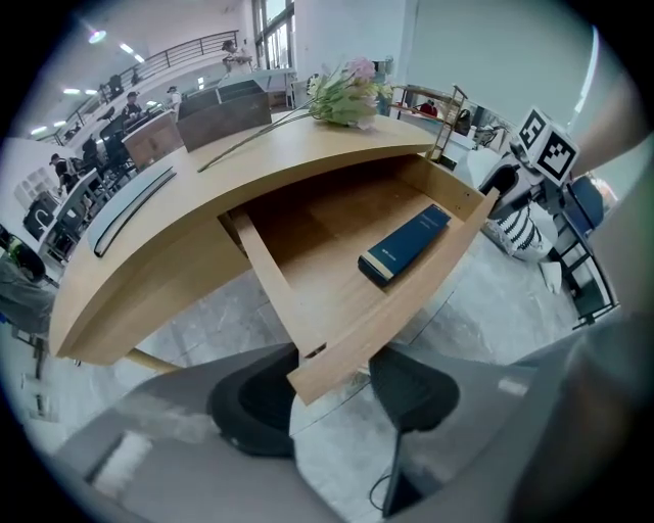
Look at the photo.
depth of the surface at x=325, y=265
14.7cm
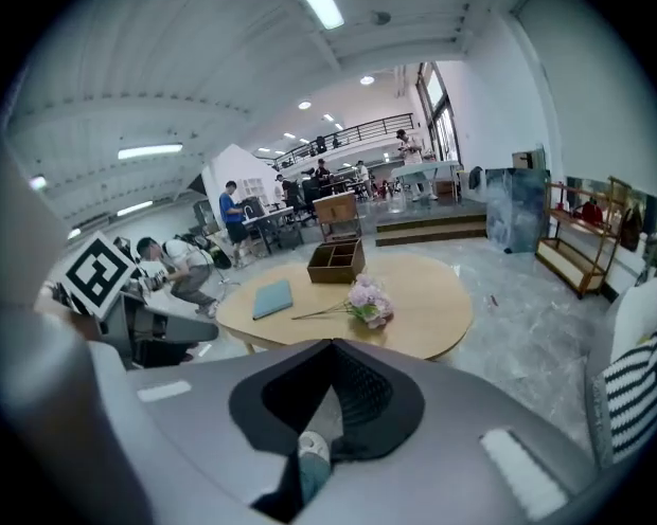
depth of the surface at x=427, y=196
303.9cm
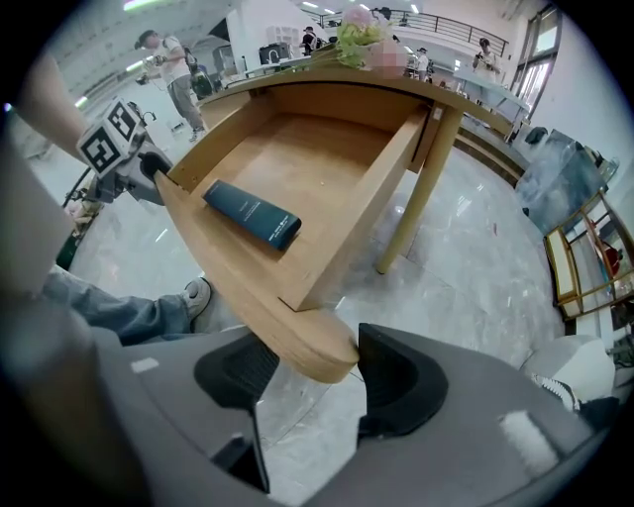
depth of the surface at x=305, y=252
15.7cm
